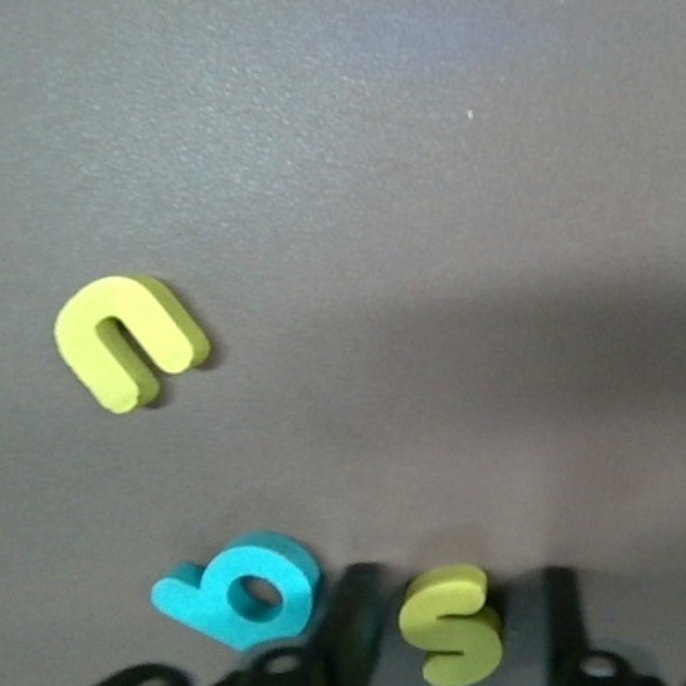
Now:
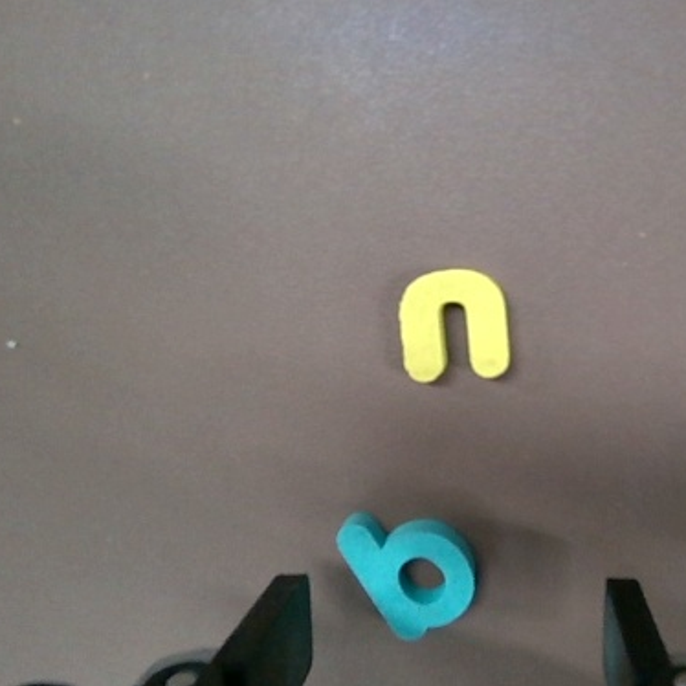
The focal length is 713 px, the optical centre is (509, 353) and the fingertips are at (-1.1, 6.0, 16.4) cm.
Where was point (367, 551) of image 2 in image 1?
[188, 598]
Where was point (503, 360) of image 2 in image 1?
[191, 347]
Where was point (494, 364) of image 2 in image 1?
[179, 356]
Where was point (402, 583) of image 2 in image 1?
[242, 610]
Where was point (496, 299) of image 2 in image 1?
[141, 293]
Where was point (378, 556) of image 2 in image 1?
[201, 598]
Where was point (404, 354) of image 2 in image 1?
[94, 395]
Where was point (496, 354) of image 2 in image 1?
[177, 346]
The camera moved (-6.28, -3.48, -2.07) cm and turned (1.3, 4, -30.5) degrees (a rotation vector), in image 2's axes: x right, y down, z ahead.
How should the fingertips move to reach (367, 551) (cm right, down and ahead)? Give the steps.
In image 1: (188, 598)
Lens distortion: small
Without the rotation = (188, 598) rotated by (-1.3, -4, 30.5) degrees = (37, 406)
Parallax in x = 37 - 367 = -330 px
Pixels from centre = 37 - 509 = -472 px
Depth = (focal length × move right - pixels from centre × move ahead) / parallax = (713 × (-6.28) - (-472) × (-2.07)) / (-330) = (-4477.64 - 977.04) / (-330) = -5454.68 / (-330) = 16.5 cm
Right of the camera = (x - centre x) × depth / focal length = (367 - 509) × 16.5 / 713 = -3.3 cm
Down from the camera = (y - centre y) × depth / focal length = (551 - 353) × 16.5 / 713 = 4.6 cm
From the fingertips = (right, down, depth) - fingertips = (-3.3, 4.6, 16.5) - (-1.1, 6.0, 16.4) = (-2.2, -1.4, 0.1) cm
If I closed now, would that point be between the fingertips? maybe
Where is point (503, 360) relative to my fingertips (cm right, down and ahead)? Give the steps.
In image 1: (191, 347)
Lens distortion: small
Without the rotation = (191, 347) rotated by (-1.3, -4, 30.5) degrees = (177, 184)
Parallax in x = 177 - 503 = -326 px
Pixels from centre = 177 - 509 = -332 px
Depth = (focal length × move right - pixels from centre × move ahead) / parallax = (713 × (-6.28) - (-332) × (-2.07)) / (-326) = (-4477.64 - 687.24) / (-326) = -5164.88 / (-326) = 15.8 cm
Right of the camera = (x - centre x) × depth / focal length = (503 - 509) × 15.8 / 713 = -0.1 cm
Down from the camera = (y - centre y) × depth / focal length = (360 - 353) × 15.8 / 713 = 0.2 cm
From the fingertips = (right, down, depth) - fingertips = (-0.1, 0.2, 15.8) - (-1.1, 6.0, 16.4) = (1.0, -5.8, -0.6) cm
If I closed now, would that point be between the fingertips? no
